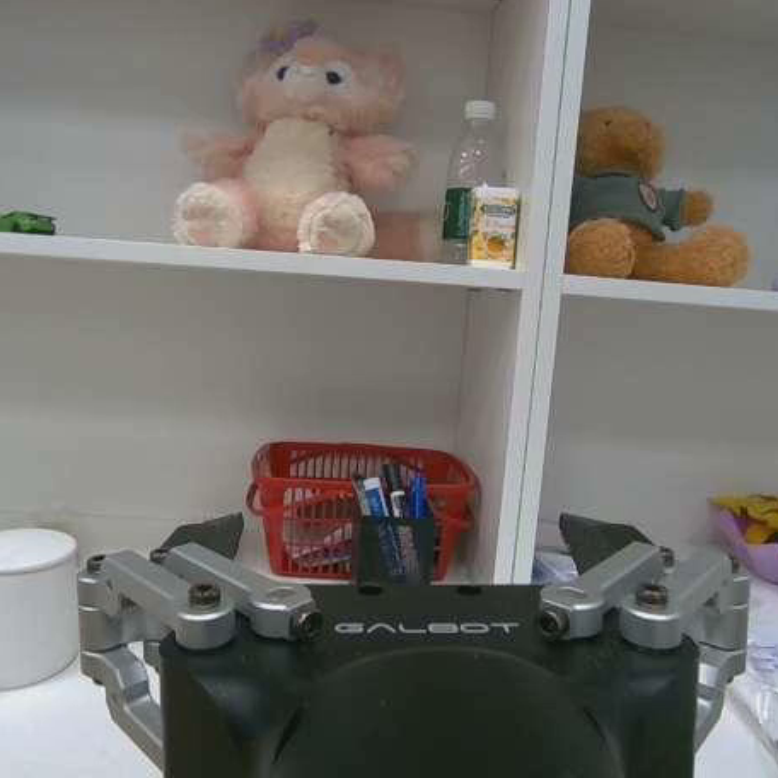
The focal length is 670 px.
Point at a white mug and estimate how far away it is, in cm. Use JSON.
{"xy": [5, 604], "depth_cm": 48.7}
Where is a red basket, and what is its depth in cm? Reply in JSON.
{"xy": [330, 490], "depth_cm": 69.2}
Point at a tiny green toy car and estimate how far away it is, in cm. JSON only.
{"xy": [17, 222], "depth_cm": 64.0}
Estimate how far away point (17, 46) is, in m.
0.79
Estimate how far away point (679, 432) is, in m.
0.92
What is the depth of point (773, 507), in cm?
83.7
